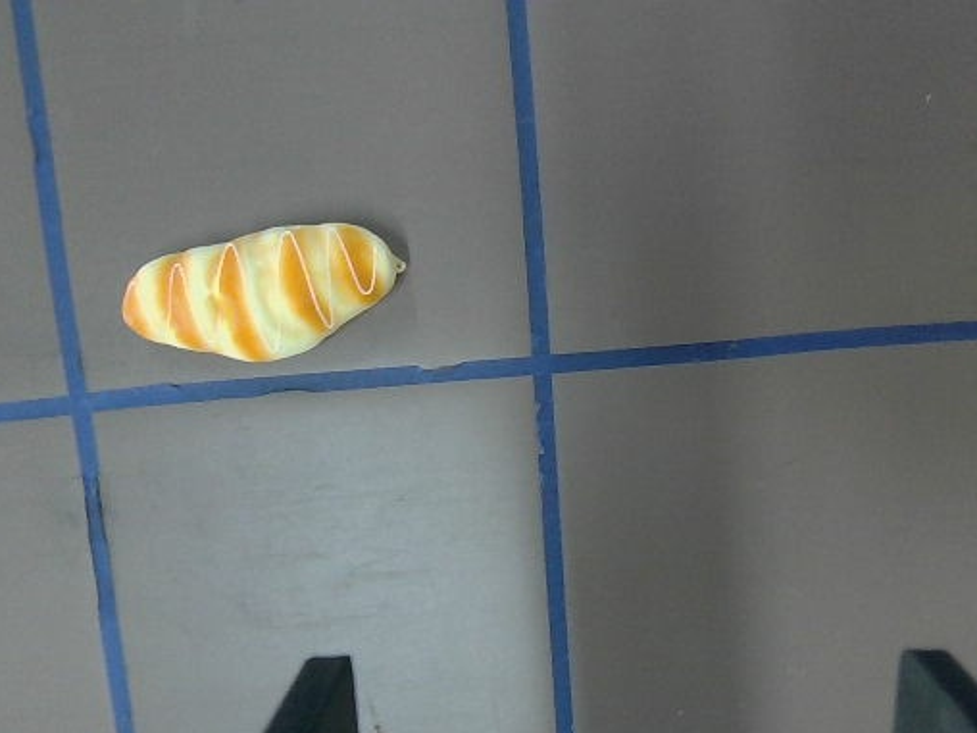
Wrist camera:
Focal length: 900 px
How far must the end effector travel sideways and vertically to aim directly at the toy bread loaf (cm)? Left by 15.8 cm, up by 6.1 cm.
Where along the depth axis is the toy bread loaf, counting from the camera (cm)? 42.0 cm.
